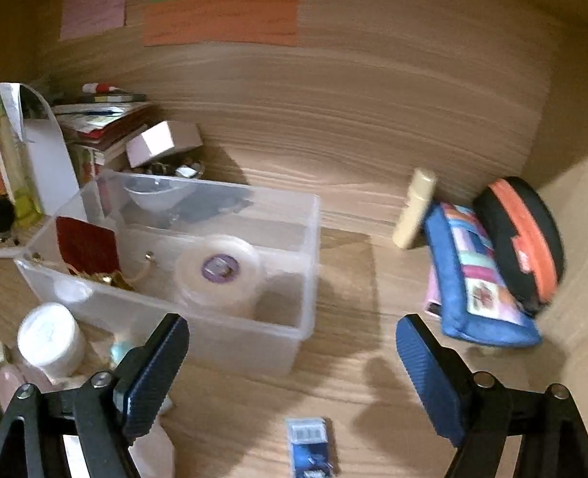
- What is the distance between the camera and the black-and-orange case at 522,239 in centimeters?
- Approximately 21.0 cm.
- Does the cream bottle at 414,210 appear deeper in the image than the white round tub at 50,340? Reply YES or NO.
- YES.
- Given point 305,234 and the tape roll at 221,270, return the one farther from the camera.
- Point 305,234.
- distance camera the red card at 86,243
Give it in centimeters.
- Approximately 23.9 cm.
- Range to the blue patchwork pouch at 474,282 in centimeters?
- Approximately 22.9 cm.
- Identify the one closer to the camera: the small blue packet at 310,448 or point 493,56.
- The small blue packet at 310,448.
